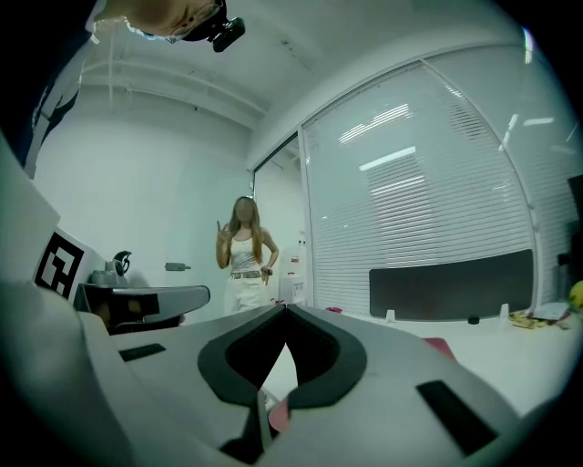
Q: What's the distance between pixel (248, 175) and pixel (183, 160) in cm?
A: 84 cm
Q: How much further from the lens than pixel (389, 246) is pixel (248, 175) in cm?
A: 120 cm
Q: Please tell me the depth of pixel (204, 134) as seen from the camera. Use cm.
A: 144 cm
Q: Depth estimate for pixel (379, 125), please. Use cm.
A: 64 cm
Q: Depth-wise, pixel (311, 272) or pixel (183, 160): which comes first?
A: Pixel (311, 272)
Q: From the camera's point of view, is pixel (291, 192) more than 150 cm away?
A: Yes
